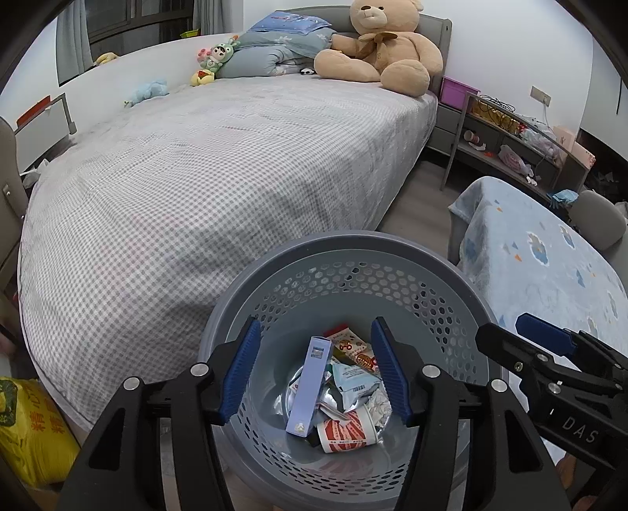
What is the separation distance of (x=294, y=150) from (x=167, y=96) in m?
1.128

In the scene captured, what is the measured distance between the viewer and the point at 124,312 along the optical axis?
145 millimetres

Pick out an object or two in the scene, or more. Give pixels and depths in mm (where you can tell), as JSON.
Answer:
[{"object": "teddy bear", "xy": [377, 43]}, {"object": "grey checked cover", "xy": [204, 173], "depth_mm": 237}, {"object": "purple box", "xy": [308, 385], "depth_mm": 315}, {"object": "yellow bag", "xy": [28, 432]}, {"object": "grey perforated trash basket", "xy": [345, 244], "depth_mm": 252}]

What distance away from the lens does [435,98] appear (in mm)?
1068

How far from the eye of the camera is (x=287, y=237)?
291 millimetres

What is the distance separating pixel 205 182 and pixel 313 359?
0.888 ft

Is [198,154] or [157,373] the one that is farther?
[198,154]

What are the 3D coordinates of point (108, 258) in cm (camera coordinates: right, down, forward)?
(-18.2, -0.9, 15.4)

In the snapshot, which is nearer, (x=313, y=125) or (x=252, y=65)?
(x=313, y=125)

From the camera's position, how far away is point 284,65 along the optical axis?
1.033 metres

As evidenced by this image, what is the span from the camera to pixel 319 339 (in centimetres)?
34.4

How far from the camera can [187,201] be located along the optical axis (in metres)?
0.210

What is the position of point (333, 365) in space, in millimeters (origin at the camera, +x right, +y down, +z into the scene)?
(28, 152, 355)

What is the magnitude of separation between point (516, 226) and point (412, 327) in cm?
29.8

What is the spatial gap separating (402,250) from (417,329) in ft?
0.362

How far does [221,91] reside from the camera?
0.668 meters

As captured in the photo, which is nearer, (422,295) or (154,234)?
(154,234)

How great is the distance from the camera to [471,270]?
1.115 ft
